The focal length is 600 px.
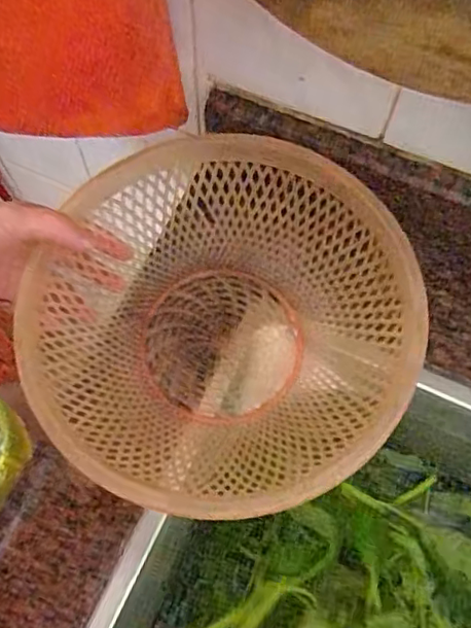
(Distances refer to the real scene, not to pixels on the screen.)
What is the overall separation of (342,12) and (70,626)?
40.2cm

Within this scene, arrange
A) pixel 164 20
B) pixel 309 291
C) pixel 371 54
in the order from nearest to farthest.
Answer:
pixel 371 54
pixel 164 20
pixel 309 291

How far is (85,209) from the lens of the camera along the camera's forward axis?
421mm

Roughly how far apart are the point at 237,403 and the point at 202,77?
0.246 meters

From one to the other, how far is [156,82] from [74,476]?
288 millimetres

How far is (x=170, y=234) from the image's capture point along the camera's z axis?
0.469 metres

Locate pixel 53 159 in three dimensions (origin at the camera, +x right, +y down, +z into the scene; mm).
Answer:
(-208, -177, 670)

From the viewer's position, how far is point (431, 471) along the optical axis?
54.0cm

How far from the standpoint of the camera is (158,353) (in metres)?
0.455

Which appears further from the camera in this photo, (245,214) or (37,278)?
(245,214)

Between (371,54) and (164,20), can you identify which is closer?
(371,54)

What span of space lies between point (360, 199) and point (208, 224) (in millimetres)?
123

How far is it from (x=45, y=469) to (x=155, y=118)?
274mm

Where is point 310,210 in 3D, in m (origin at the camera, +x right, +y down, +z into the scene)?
(0.055, -0.077, 0.446)

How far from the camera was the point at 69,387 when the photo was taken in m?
0.400

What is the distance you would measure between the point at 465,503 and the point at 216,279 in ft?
0.978

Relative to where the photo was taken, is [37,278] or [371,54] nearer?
[371,54]

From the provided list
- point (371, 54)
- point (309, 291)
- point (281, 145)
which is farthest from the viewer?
point (309, 291)

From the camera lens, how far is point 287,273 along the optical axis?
0.471 m

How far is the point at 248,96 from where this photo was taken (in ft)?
1.479

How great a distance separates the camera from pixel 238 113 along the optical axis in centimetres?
46.5

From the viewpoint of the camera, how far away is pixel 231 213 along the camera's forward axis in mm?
468

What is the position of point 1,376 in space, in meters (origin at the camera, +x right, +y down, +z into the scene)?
(-0.455, 0.121, 1.135)
